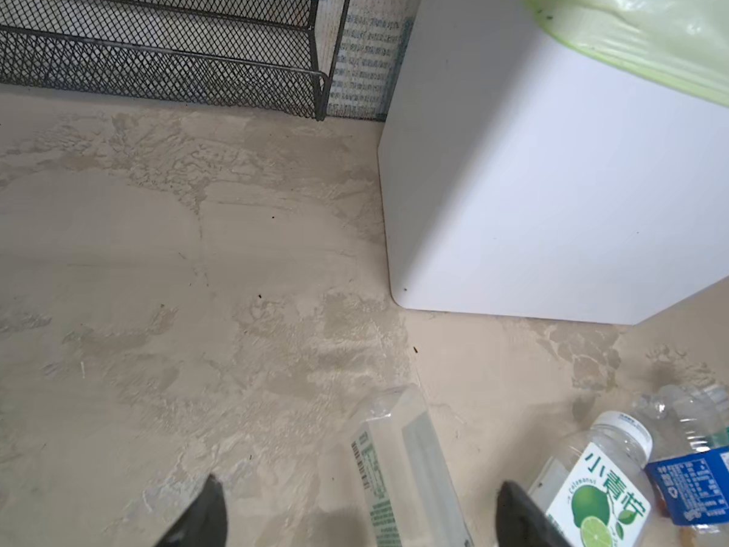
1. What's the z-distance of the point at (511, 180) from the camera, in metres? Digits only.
0.228
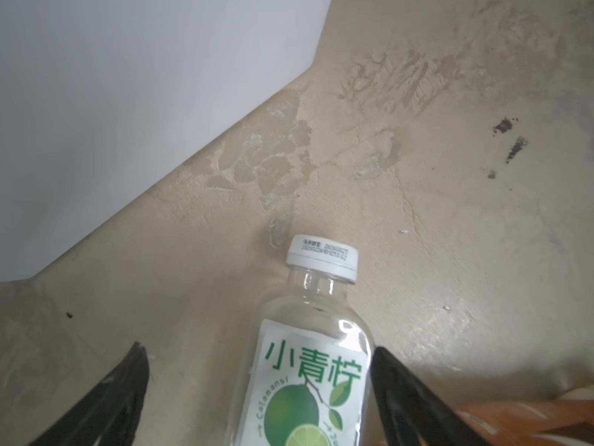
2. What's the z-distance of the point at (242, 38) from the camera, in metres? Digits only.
0.117
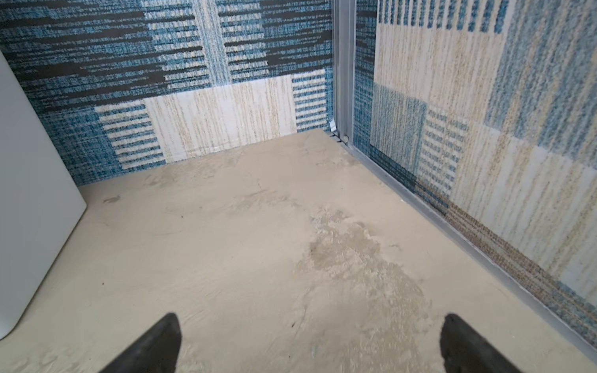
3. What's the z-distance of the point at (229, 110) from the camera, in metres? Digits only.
0.495
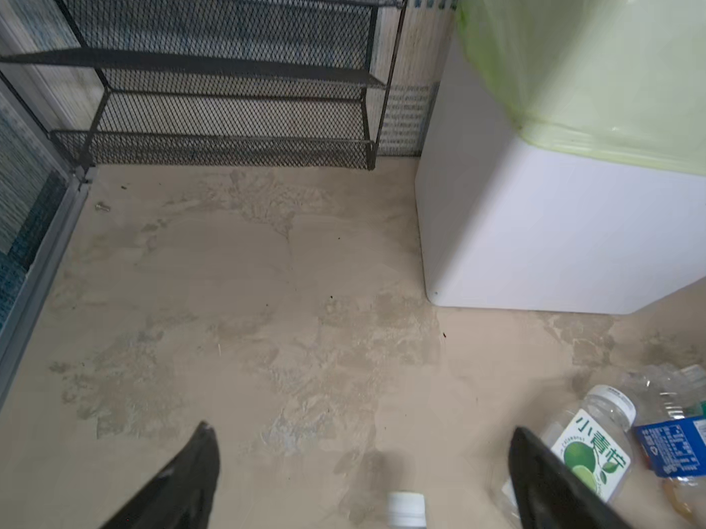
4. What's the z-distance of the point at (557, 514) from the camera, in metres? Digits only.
0.074
